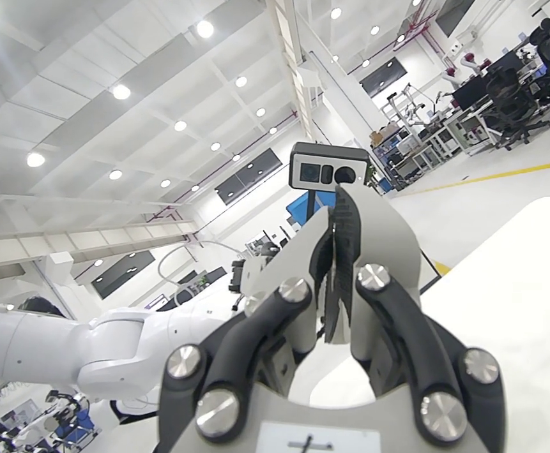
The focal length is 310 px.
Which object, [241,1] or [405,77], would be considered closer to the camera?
[241,1]

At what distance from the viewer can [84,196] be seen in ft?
16.970

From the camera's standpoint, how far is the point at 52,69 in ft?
9.803

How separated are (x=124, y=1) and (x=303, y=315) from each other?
365.2cm

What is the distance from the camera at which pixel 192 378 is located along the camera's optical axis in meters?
0.073

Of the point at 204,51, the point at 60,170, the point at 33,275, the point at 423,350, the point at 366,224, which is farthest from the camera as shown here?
the point at 33,275

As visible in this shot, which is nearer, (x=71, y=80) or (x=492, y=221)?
(x=492, y=221)

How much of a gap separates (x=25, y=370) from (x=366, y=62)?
697.1cm

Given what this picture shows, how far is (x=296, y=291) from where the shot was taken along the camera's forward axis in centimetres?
8.5

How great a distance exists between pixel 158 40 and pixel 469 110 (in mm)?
4044

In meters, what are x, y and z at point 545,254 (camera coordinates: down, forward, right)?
(0.043, 0.383, 0.395)

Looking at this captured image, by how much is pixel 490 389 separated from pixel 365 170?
0.655 feet

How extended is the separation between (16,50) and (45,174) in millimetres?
1686

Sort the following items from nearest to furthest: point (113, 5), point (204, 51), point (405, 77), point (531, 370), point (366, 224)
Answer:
point (366, 224) < point (531, 370) < point (113, 5) < point (204, 51) < point (405, 77)

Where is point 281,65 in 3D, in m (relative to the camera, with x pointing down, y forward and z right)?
(-2.764, 5.039, 0.149)

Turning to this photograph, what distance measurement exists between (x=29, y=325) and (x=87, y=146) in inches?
178.47

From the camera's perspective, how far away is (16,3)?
2525 mm

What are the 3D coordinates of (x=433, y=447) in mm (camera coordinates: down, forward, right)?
(39, 51, 28)

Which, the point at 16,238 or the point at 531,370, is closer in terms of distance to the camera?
the point at 531,370

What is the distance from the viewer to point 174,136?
16.919ft

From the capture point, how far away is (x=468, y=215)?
264.8 cm

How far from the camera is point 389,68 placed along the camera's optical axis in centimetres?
581.4

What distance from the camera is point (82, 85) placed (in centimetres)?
332.4
